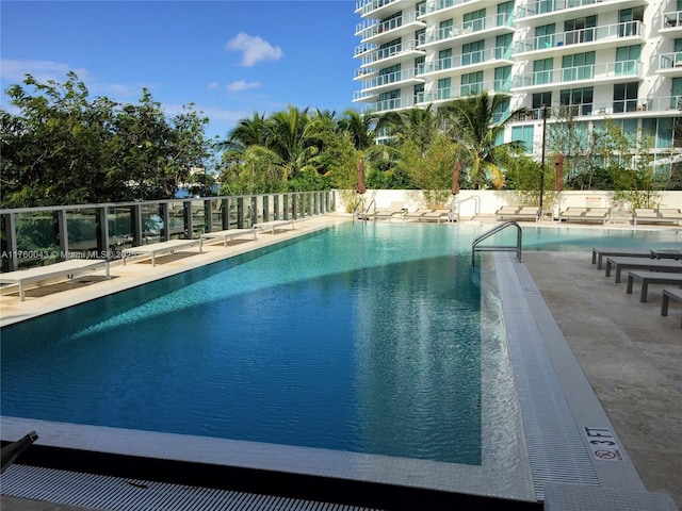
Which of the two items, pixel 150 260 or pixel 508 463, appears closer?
pixel 508 463

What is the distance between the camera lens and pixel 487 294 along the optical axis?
875 centimetres

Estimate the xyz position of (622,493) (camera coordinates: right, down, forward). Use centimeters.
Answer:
(131, 110, 261)

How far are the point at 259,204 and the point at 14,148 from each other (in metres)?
6.97

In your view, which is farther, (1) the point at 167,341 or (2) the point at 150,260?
(2) the point at 150,260

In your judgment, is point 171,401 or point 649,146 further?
point 649,146

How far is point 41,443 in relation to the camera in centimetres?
356

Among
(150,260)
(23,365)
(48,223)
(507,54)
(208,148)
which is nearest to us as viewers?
(23,365)

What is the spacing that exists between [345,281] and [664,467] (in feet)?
23.7

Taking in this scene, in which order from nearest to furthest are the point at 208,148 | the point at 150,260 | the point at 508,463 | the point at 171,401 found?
1. the point at 508,463
2. the point at 171,401
3. the point at 150,260
4. the point at 208,148

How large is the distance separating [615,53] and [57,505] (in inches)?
1534

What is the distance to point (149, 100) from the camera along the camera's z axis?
63.0 feet

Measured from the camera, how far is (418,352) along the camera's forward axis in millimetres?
6000

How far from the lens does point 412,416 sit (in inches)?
172

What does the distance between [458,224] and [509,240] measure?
4447 millimetres

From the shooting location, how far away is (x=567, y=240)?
53.0 feet

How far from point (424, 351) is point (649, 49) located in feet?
114

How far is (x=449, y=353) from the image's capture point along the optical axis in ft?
19.5

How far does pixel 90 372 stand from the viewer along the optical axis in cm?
546

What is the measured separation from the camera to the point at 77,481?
10.7 feet

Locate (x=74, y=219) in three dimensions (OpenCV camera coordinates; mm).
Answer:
(-4707, -630, 9945)

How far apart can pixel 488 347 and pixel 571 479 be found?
3.04m

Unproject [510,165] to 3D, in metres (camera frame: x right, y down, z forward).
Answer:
(7.88, -4.18, 26.16)
